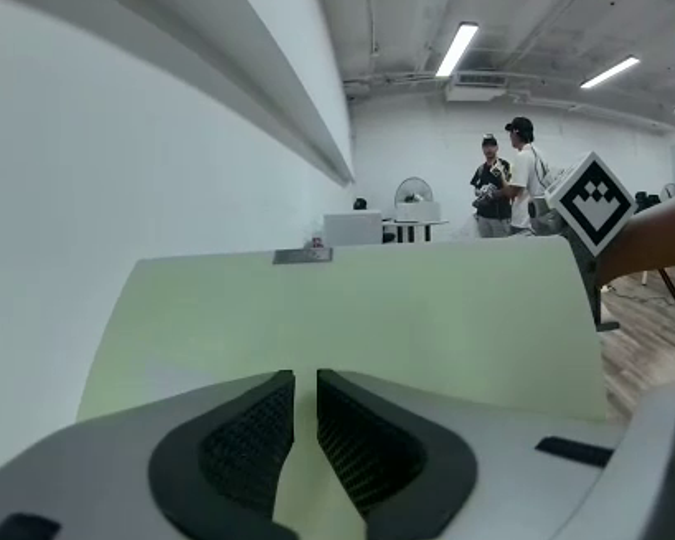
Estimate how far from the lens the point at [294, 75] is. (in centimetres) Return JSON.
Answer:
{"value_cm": 68.6}
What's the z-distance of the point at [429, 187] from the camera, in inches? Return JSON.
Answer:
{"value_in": 176.4}
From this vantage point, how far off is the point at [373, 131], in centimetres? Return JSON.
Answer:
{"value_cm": 450.0}
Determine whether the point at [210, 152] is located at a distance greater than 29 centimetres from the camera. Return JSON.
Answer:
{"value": true}
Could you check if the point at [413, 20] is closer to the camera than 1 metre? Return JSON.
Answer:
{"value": false}
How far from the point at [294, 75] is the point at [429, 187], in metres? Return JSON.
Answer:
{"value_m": 4.334}
